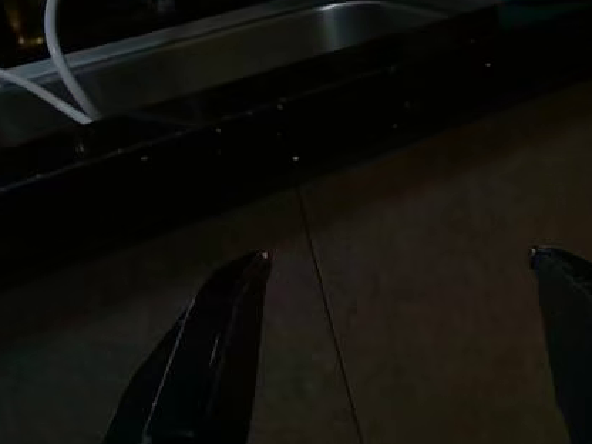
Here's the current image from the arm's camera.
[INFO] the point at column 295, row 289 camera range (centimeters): 43
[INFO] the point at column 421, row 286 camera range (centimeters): 47
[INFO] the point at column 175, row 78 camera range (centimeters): 75
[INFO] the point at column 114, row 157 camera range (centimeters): 32
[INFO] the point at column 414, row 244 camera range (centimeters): 45
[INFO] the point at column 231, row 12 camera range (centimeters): 76
